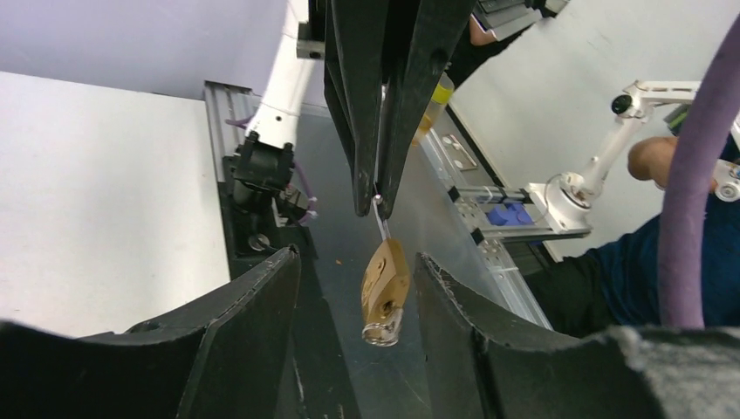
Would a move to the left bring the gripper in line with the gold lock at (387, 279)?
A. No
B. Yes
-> A
